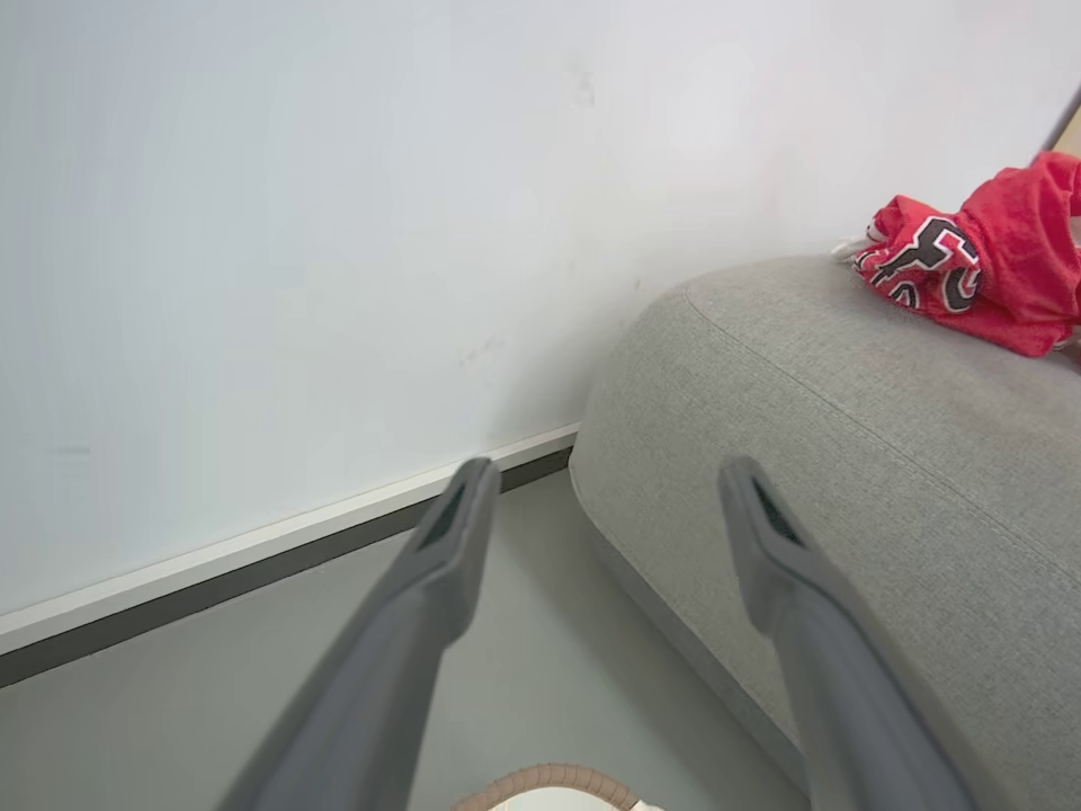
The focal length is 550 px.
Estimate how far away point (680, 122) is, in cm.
49.9
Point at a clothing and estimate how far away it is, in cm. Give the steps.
Position in the image: (999, 266)
Opposite edges: (985, 340), (1055, 152)
Apparent span = √((1055 - 985)² + (340 - 152)²) = 201 px
True span ≈ 13.0 cm
Distance = focal length × true span / apparent span = 550 × 13.0 / 201 = 35.6 cm
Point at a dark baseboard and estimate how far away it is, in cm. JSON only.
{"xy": [214, 589], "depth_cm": 47.0}
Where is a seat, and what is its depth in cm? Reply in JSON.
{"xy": [944, 506], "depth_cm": 31.3}
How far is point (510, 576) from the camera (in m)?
0.587
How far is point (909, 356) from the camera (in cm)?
38.1
